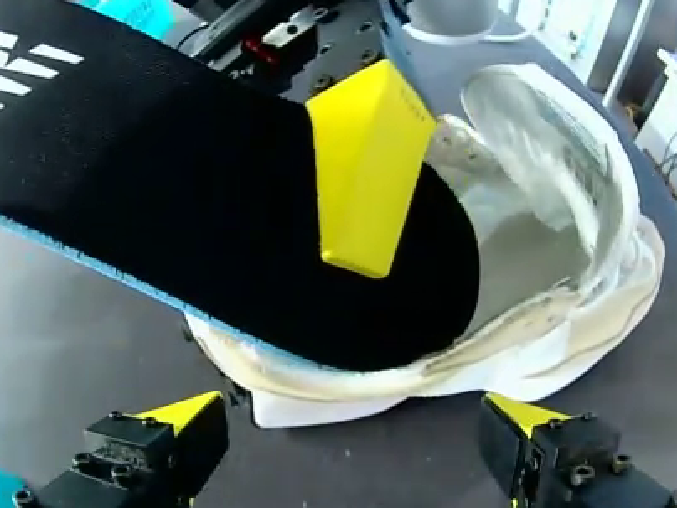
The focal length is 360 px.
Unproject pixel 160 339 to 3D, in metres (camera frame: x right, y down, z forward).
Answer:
(-0.120, 0.056, 0.212)

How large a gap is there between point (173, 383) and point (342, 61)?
0.668 ft

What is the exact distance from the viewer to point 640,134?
0.832 meters

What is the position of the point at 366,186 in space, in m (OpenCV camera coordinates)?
(0.005, -0.013, 0.070)

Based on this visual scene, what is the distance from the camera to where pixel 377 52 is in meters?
0.069

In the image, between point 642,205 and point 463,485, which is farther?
point 642,205

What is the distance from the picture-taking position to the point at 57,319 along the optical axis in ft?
0.728

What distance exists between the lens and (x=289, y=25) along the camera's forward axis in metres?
0.106

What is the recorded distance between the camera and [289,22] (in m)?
0.105

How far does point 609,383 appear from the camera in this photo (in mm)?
174

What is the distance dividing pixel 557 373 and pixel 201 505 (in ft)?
0.699

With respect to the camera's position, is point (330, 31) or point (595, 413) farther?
point (595, 413)

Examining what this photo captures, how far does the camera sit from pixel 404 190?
7.3 cm

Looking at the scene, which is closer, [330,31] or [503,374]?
[330,31]

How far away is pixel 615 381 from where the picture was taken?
0.571 feet

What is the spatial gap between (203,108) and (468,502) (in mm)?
210

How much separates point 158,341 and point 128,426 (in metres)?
0.162

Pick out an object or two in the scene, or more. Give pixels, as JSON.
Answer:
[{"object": "insole", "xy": [141, 163]}]
